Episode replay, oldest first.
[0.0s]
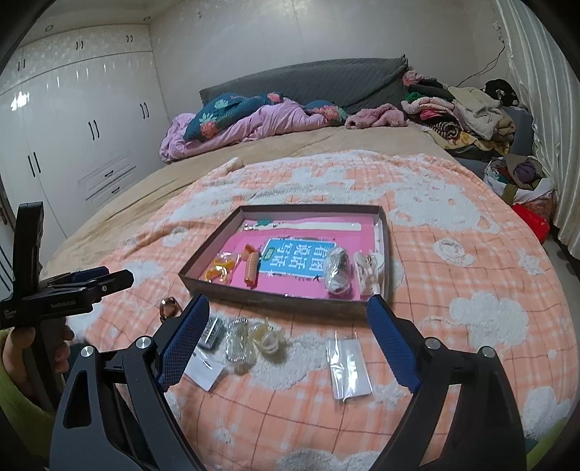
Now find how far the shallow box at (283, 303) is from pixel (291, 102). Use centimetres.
Around 163.3 cm

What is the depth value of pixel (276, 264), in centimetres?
Around 35.9 cm

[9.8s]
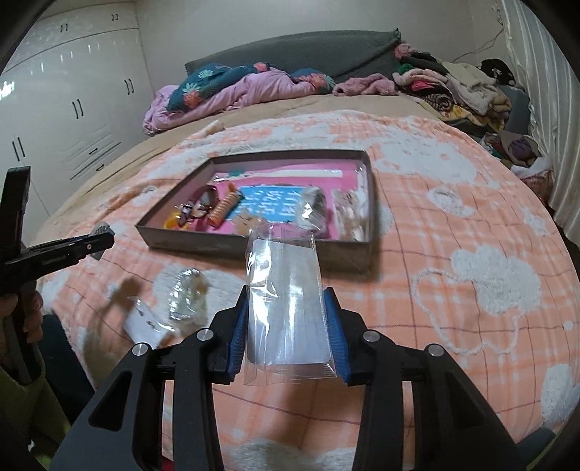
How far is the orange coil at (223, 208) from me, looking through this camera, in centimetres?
Around 29.8 cm

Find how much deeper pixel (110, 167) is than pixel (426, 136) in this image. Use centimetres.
Around 50.2 cm

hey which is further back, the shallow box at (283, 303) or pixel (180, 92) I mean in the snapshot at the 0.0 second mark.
Pixel (180, 92)

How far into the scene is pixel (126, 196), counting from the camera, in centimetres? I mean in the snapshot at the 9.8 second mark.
Around 43.8 cm

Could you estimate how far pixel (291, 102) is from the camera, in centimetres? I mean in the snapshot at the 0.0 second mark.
Around 146.7 cm

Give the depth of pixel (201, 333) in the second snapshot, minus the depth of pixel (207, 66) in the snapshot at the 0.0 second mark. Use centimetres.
-184.7 cm

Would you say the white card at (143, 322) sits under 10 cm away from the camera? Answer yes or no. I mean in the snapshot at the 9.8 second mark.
No

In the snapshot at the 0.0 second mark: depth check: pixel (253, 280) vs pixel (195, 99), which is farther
Pixel (195, 99)

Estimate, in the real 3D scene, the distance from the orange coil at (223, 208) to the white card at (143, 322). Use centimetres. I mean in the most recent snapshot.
Around 18.3 cm

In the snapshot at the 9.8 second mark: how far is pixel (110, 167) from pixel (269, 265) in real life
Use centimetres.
Around 143.8 cm

